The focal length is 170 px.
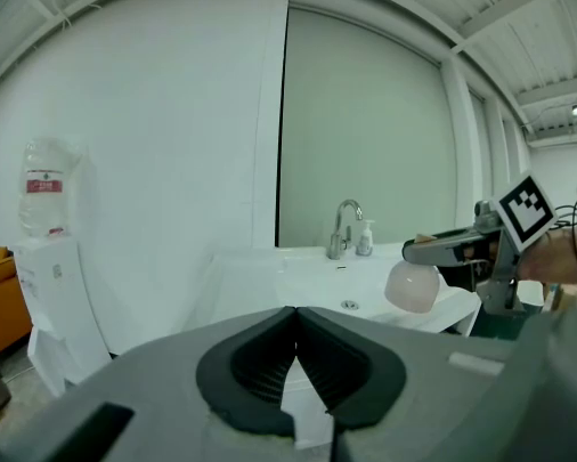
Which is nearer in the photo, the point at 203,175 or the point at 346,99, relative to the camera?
the point at 203,175

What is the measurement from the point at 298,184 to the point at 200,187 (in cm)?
47.9

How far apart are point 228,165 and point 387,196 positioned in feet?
3.086

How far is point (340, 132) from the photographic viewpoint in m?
0.894

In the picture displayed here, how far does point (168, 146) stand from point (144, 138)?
142mm

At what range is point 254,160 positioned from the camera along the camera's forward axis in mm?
682

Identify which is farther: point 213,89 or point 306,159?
point 306,159

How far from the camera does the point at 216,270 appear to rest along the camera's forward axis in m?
0.595

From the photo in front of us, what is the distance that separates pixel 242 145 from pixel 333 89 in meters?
0.722

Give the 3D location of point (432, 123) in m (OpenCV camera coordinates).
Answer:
(1.204, -0.895, 1.024)

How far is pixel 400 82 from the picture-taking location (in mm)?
933

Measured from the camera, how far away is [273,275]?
578 millimetres

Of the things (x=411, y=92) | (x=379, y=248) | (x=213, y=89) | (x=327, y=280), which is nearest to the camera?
(x=327, y=280)

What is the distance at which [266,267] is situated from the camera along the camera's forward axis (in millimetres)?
658

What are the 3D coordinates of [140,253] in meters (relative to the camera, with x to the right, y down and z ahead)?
(-0.674, 0.109, 0.652)

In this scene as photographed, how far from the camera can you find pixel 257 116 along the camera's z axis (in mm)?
659

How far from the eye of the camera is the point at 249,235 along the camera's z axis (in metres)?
0.717

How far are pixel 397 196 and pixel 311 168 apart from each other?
61.9 cm

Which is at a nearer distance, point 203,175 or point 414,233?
point 203,175

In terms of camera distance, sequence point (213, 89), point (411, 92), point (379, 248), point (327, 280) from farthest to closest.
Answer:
point (411, 92) → point (379, 248) → point (213, 89) → point (327, 280)

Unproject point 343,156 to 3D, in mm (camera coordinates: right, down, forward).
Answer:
(317, -428, 912)

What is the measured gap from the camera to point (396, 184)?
0.999m

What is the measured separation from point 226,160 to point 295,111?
50.7 centimetres
